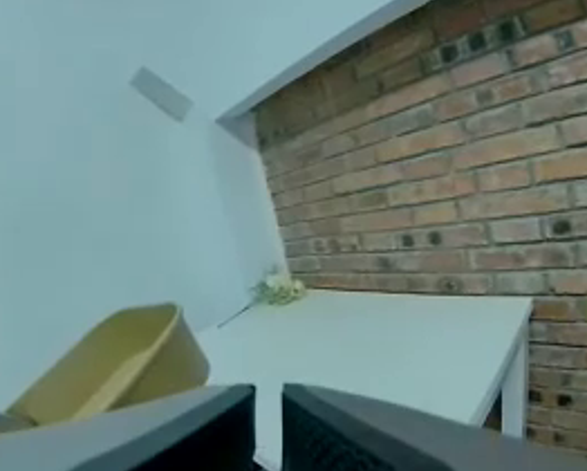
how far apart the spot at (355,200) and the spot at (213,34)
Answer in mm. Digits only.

703

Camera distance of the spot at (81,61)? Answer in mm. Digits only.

955

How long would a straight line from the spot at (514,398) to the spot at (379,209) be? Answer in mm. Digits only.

581

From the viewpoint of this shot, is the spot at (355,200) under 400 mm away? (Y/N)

N

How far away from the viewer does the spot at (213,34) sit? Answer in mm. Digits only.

984

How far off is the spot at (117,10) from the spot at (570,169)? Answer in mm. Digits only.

1481

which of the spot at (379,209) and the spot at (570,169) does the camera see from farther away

spot at (379,209)

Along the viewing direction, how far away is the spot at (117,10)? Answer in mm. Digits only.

1034

